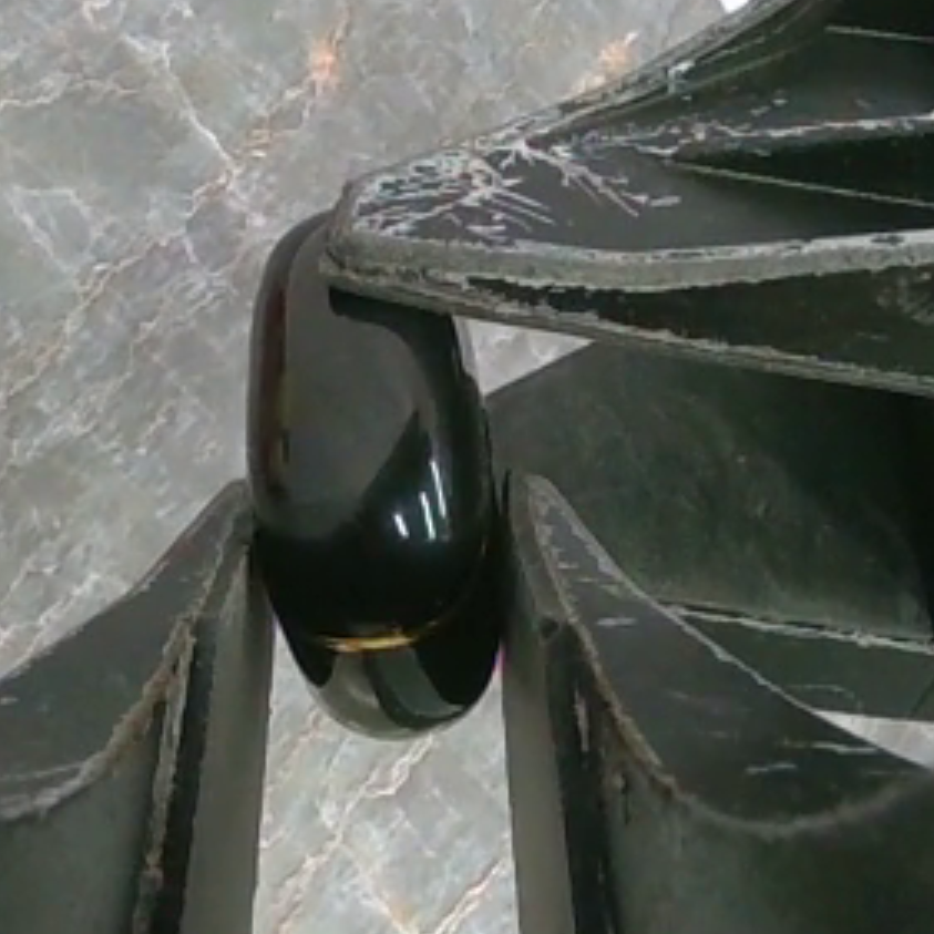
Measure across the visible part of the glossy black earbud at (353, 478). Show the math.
Real span: about 2.2 cm
Endpoints: (250, 482), (490, 474)
Span in the image = sqrt((490 - 250)^2 + (482 - 474)^2) = 240 px
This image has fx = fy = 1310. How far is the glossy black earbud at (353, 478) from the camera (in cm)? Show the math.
Distance from the camera = focal length * real span / span in the image = 1310 * 2.2 / 240 = 12.0 cm
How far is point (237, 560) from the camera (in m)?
0.12
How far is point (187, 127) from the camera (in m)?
0.38
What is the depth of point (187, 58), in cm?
39.0
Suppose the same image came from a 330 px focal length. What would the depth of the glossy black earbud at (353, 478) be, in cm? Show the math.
Distance from the camera = focal length * real span / span in the image = 330 * 2.2 / 240 = 3.0 cm
